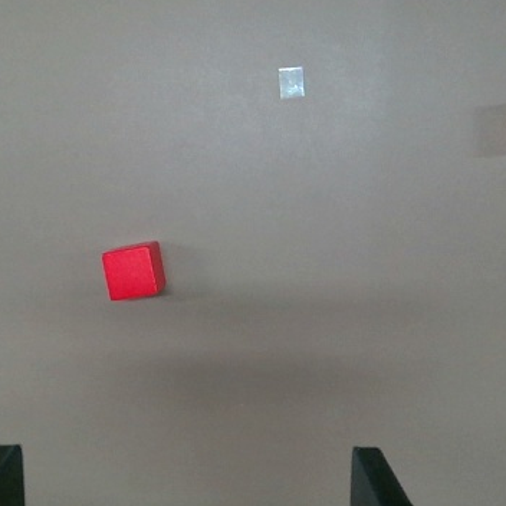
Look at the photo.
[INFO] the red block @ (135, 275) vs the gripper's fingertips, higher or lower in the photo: higher
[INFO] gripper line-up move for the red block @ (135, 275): 78 mm to the left / 2 mm up
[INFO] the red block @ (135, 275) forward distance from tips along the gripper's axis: 390 mm
